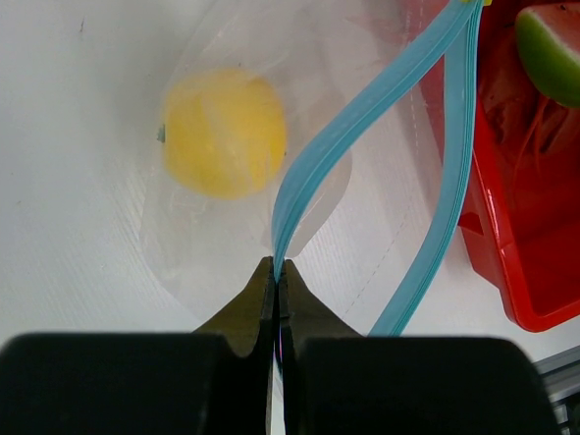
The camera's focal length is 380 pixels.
Camera-to-spot at (126, 7) range? Give it in mm. Just the number.
254

Camera-to-spot at (574, 132) range? Give it in mm. Just the number.
299

Camera-to-spot at (366, 151) range? Give it in mm. Just the number.
300

Camera-to-spot at (260, 182) range? Give it in mm. Just the number.
277

Camera-to-spot at (395, 35) range? Give it in mm. Just the number.
284

Camera-to-spot at (212, 267) range? Give it in mm. Just the number.
303

How far is the spot at (405, 352) from where the picture was taken? Give it in mm. Just the number.
33

